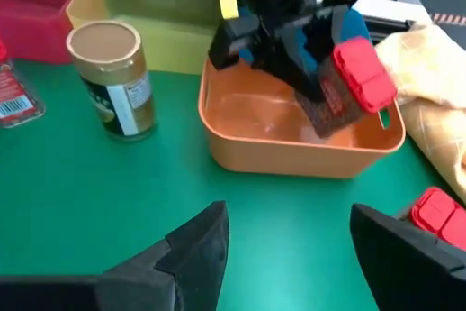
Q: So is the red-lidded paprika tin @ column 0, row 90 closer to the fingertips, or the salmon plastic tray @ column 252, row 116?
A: salmon plastic tray
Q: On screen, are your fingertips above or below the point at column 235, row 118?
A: below
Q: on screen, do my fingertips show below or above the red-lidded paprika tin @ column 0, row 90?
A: below
